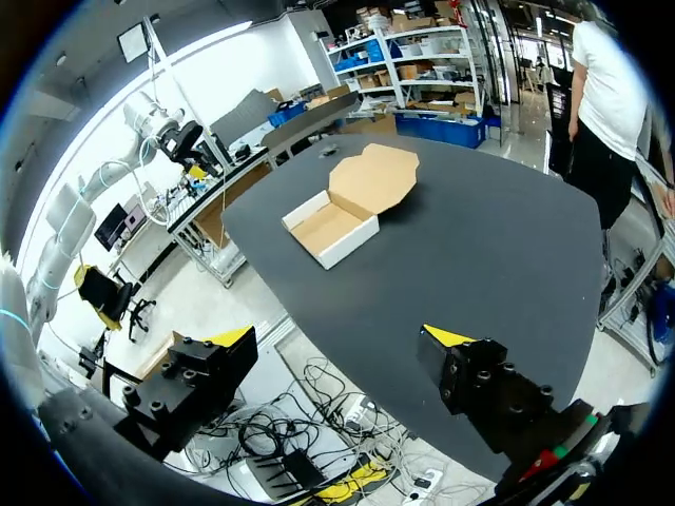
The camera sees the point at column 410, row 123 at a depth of 2339mm.
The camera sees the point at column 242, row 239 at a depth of 634mm.
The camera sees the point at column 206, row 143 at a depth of 1209mm.
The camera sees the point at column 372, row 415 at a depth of 785mm.
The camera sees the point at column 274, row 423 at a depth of 785mm.
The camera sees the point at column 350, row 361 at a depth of 302mm.
